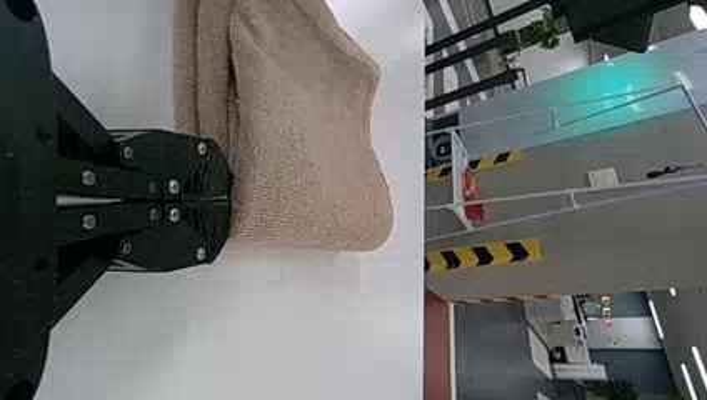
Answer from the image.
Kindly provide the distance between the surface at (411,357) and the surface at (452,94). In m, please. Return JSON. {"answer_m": 1.98}
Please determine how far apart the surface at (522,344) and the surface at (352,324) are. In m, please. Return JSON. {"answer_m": 5.79}
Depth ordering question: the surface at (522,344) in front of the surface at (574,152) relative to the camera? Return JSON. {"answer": false}
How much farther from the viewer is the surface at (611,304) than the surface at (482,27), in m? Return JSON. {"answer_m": 8.98}
